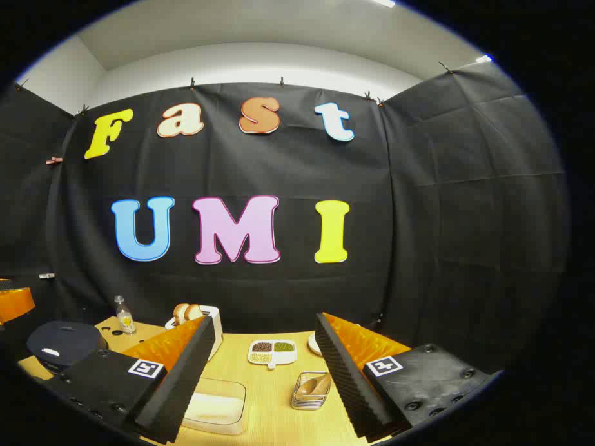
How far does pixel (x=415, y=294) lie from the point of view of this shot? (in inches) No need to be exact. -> 33 in.
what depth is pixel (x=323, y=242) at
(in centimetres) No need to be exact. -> 92 cm.
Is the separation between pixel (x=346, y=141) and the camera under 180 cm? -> Yes.
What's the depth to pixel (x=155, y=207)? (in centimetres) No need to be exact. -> 73 cm.
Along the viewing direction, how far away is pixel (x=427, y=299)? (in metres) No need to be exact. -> 0.78 m.
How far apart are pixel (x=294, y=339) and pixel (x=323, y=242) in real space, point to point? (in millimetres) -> 483 mm.
